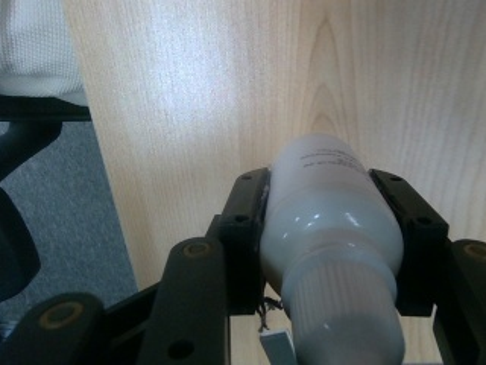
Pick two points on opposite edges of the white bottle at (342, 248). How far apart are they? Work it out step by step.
Actual size ≈ 3.2 cm
Opposite edges: (260, 250), (401, 247)
Apparent size = √((401 - 260)² + (250 - 247)²) = 141 px
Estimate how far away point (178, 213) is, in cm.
20.2
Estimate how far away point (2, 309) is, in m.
1.03
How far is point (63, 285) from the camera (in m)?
0.99
